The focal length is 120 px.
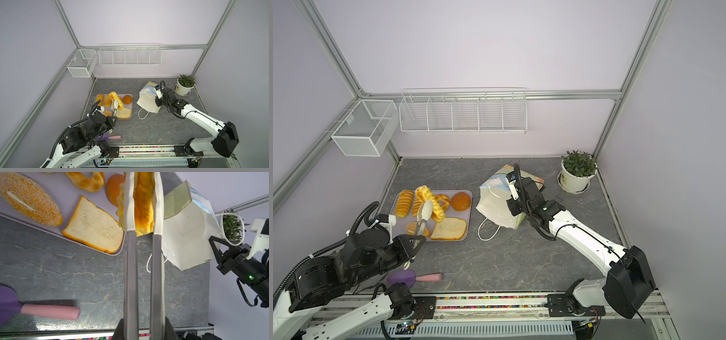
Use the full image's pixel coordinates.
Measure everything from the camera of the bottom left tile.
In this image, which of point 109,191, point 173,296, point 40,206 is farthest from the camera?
point 173,296

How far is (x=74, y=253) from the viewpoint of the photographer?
0.310m

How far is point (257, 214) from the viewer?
2.272ft

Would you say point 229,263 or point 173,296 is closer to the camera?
point 229,263

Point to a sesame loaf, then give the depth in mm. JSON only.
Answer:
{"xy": [27, 198], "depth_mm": 230}

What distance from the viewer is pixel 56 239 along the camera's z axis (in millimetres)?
292

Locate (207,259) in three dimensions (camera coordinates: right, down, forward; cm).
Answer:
(23.1, 0.9, 35.8)

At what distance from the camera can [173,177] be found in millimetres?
607

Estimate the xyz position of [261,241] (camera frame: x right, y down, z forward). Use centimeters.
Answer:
(28.2, -2.9, 24.4)

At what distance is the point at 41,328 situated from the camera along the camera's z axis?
26.0 cm

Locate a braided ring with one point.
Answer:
(84, 173)

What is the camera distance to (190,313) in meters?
0.578

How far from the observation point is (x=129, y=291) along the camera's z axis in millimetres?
70

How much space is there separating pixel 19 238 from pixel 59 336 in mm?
216

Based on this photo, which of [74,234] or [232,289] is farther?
[232,289]

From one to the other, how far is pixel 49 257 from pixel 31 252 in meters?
0.032

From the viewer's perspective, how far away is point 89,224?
31.4 cm

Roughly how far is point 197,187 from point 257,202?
387mm

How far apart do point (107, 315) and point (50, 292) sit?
0.154 meters

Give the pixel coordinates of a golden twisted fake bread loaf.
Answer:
(143, 200)
